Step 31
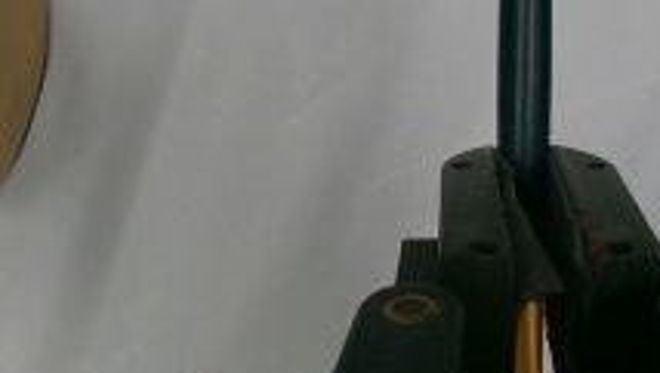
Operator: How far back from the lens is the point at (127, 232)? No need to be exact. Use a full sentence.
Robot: From where the picture was taken, the point at (127, 232) is about 0.20m away.
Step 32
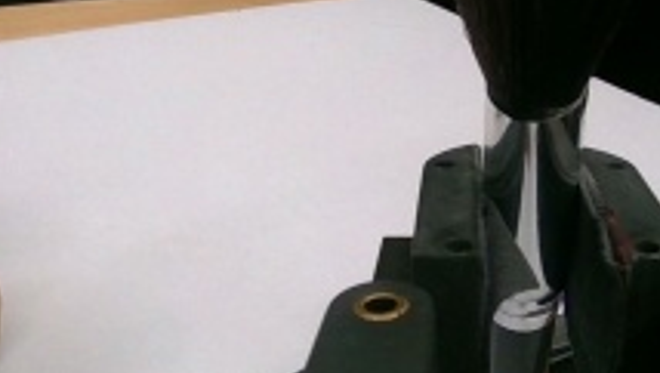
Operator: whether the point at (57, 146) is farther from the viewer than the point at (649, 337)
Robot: yes
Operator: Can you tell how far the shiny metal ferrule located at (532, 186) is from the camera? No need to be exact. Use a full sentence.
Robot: The photo places the shiny metal ferrule located at (532, 186) at a depth of 0.09m.
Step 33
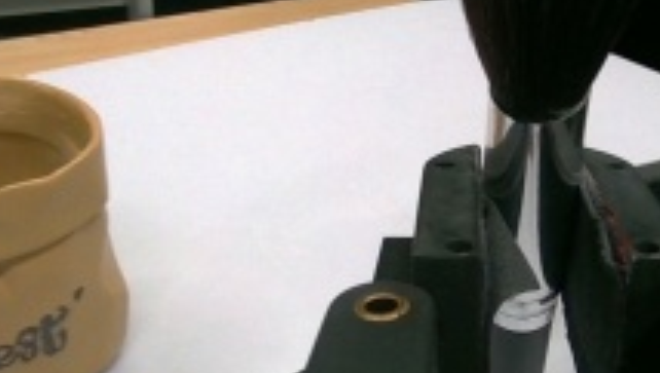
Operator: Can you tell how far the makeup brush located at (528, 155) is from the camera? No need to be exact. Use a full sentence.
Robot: The makeup brush located at (528, 155) sits 0.09m from the camera.
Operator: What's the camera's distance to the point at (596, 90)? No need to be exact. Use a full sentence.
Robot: Along the camera's viewing axis, the point at (596, 90) is 0.46m out.
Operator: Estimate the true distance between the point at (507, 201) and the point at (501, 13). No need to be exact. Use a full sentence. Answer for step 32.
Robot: Going straight from the point at (507, 201) to the point at (501, 13) covers 0.03m.
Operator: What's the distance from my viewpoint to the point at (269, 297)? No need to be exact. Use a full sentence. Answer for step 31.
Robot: Seen from the camera, the point at (269, 297) lies at a depth of 0.20m.
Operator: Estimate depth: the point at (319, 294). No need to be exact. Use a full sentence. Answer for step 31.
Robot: The depth of the point at (319, 294) is 0.19m.
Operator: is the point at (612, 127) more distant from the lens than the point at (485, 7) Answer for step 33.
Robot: yes
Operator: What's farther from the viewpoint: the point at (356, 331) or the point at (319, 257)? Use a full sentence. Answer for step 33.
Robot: Given the point at (356, 331) and the point at (319, 257), the farther one from the lens is the point at (319, 257).
